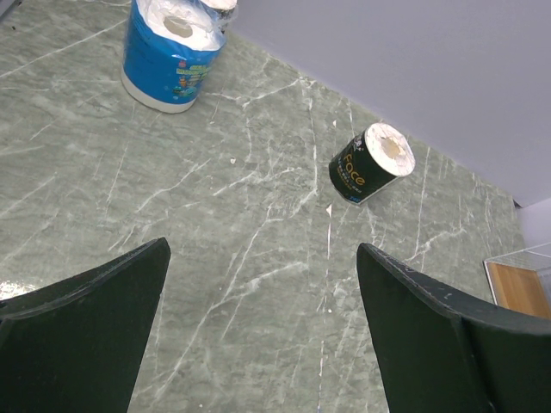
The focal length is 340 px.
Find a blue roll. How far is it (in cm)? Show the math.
Position in the image: (175, 42)
Opposite edges: (125, 49), (213, 61)
Span in the image = sqrt((213 - 125)^2 + (61 - 49)^2) = 89 px
True span ≈ 10.8 cm
Depth = focal length * true span / span in the image = 340 * 10.8 / 89 = 41.3 cm
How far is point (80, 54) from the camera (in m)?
0.45
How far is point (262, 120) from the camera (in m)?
0.56
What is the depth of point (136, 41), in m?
0.39
